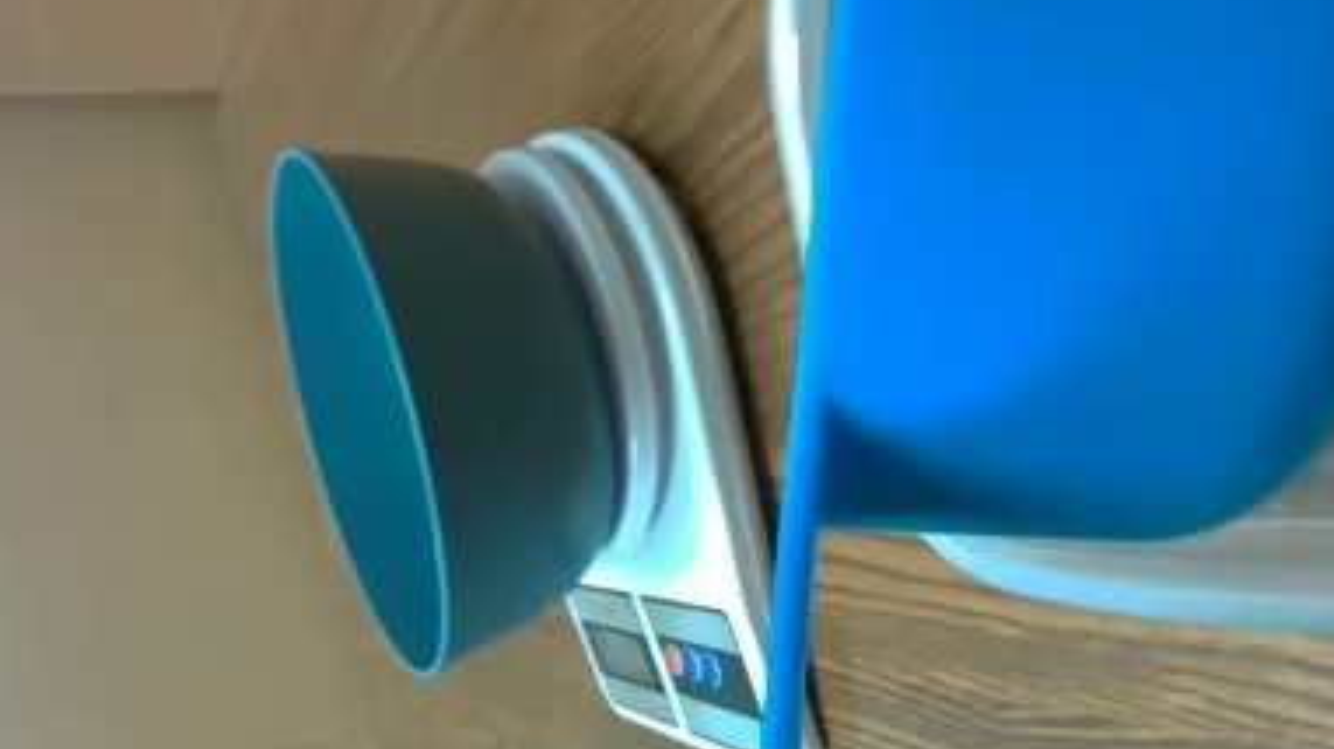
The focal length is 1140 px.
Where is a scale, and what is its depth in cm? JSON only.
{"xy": [670, 600], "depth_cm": 38.6}
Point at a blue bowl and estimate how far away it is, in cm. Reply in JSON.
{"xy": [442, 348], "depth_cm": 29.1}
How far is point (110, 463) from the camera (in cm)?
99.4
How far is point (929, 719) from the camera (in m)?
0.31
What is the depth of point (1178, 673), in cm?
23.5
